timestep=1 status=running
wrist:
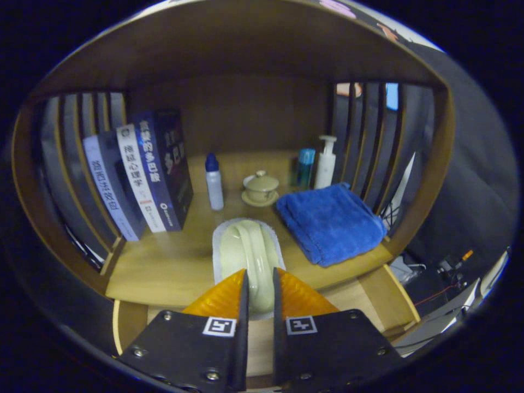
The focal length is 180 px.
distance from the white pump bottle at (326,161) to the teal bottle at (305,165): 60 millimetres
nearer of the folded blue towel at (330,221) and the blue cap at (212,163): the folded blue towel
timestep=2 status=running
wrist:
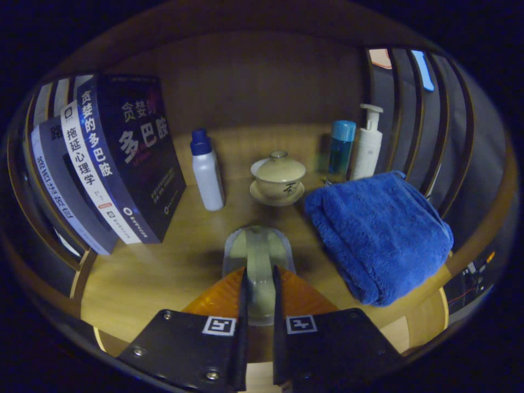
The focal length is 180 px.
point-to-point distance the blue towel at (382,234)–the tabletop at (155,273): 248 millimetres
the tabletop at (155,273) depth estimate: 165 millimetres
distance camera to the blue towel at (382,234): 136 millimetres
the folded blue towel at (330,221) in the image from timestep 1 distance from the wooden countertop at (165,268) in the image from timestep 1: 288 millimetres
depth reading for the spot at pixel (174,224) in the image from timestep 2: 236 millimetres
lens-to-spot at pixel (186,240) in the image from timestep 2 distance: 212 millimetres
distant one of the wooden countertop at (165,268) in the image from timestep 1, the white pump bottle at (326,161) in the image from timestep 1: the white pump bottle
